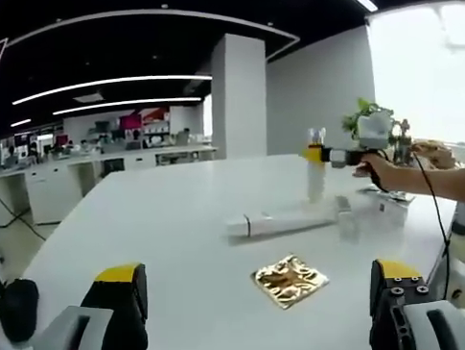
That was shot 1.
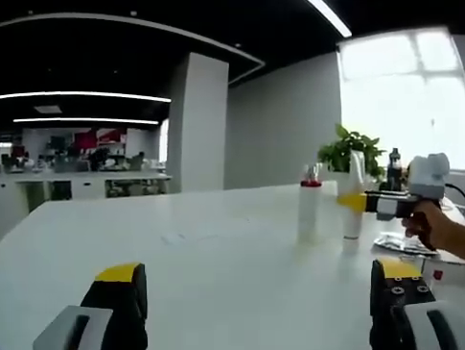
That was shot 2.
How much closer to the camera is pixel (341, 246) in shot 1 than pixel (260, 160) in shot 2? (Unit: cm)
321.9 centimeters
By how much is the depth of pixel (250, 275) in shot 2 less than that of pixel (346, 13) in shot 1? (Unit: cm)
158.4 centimeters
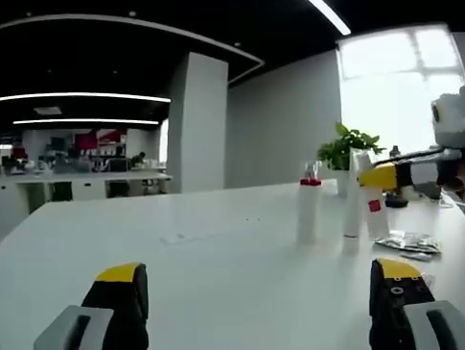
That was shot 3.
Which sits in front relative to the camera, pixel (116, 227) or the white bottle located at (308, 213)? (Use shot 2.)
the white bottle located at (308, 213)
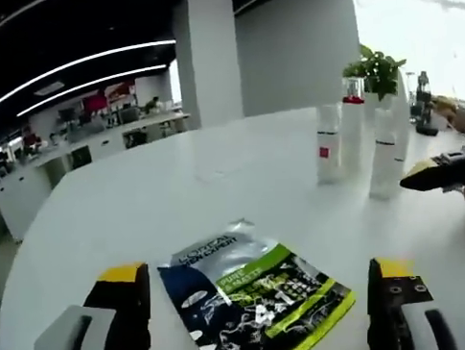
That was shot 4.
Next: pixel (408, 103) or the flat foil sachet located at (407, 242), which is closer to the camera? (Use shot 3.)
the flat foil sachet located at (407, 242)
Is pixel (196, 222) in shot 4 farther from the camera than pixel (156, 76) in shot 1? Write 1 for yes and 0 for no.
0
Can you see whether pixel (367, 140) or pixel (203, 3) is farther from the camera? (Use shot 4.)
pixel (203, 3)
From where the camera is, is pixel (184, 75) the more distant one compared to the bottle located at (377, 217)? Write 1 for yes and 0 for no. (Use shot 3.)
1
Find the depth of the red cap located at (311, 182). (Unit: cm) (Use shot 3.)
approximately 37.2 centimeters
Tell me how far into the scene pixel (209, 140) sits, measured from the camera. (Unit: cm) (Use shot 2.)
approximately 296.4 centimeters
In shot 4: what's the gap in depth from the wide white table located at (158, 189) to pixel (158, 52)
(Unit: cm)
approximately 400.1 centimeters
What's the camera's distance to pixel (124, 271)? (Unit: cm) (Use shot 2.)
approximately 9.7 centimeters
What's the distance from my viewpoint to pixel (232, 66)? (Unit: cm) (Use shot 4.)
approximately 260.9 centimeters
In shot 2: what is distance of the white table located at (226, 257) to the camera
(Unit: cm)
approximately 34.6 centimeters
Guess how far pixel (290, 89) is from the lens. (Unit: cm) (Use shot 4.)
approximately 278.5 centimeters
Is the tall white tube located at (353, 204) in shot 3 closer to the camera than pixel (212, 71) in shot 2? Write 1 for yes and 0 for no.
1
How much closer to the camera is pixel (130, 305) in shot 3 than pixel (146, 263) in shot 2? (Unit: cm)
23.3 centimeters
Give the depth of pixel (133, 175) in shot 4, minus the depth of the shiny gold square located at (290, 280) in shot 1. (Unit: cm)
28.7 centimeters
